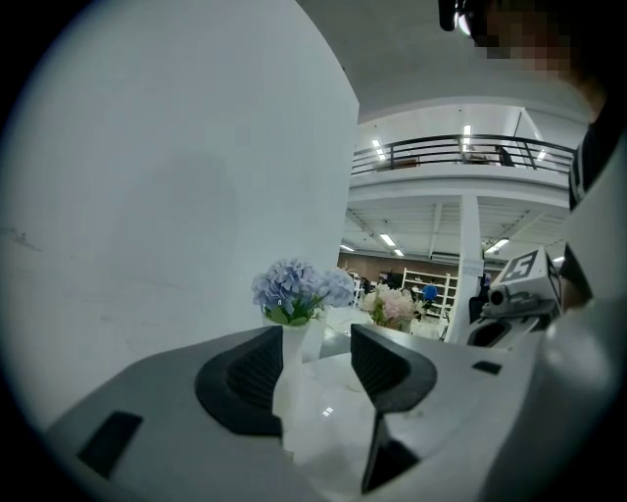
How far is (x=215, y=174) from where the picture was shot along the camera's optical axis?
0.730ft

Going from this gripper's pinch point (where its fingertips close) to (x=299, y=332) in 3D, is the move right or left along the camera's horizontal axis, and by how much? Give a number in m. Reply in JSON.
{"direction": "left", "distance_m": 0.028}

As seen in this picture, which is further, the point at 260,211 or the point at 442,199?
the point at 442,199

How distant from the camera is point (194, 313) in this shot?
8.44 inches

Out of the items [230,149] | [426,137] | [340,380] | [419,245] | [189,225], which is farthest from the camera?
[419,245]

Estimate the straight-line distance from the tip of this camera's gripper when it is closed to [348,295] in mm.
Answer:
54

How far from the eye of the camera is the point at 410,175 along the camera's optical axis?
6.378 ft

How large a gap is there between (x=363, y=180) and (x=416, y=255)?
4.22m

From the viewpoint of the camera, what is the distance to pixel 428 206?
7.725 ft

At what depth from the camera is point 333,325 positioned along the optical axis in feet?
10.18

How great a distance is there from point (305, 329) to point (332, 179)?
0.49 meters

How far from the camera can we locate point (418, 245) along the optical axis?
14.501ft

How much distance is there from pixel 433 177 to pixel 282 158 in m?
2.56

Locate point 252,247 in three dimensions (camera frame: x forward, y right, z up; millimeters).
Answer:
(301, -131, 10)

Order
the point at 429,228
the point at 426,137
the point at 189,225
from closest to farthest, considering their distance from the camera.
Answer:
the point at 189,225
the point at 426,137
the point at 429,228

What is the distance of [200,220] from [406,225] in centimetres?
421.2

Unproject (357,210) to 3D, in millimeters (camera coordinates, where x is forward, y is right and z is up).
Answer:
(3563, 1098, 1057)

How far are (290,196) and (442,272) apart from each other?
633.9 cm

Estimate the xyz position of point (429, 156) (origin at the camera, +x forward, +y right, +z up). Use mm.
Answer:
(2137, 2272, 1879)

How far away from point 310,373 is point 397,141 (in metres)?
4.07

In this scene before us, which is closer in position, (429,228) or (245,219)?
(245,219)

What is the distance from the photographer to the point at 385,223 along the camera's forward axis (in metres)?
3.78

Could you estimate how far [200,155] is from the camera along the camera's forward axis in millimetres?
195

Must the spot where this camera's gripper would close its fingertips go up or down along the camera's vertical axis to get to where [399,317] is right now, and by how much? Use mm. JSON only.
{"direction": "down", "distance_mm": 103}

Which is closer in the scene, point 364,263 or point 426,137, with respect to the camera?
point 426,137

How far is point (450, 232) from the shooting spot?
112.63 inches

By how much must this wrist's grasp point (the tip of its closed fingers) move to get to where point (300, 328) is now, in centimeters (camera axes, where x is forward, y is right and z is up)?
(8.4, -2.7, -5.5)
